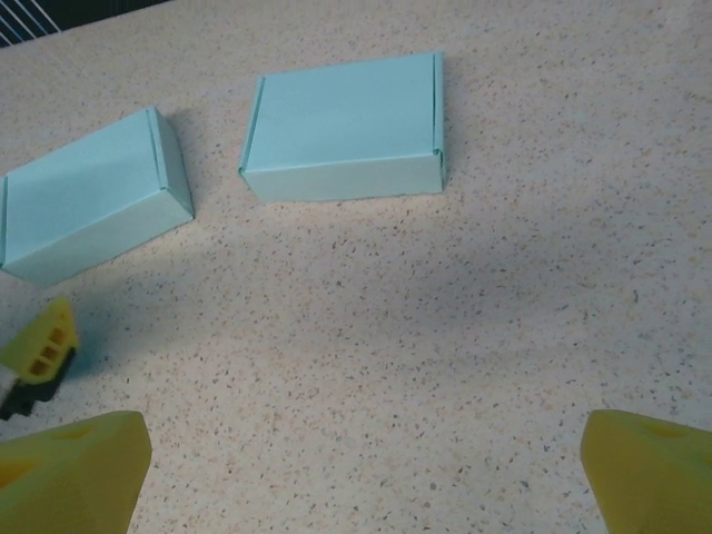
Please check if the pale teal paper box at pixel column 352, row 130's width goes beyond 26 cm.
no

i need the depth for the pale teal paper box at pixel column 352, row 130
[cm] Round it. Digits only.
32

